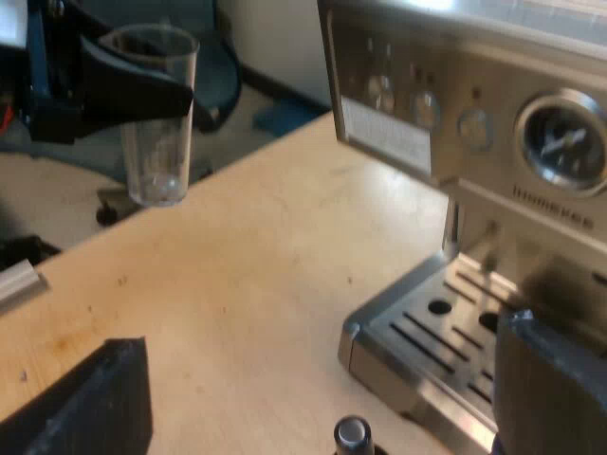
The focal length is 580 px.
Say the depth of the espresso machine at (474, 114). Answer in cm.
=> 25.3
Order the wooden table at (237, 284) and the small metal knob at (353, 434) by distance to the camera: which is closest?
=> small metal knob
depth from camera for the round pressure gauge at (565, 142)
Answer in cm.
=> 22.6
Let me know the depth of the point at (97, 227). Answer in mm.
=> 1999
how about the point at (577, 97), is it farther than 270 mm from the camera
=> No.
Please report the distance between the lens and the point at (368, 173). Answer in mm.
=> 721
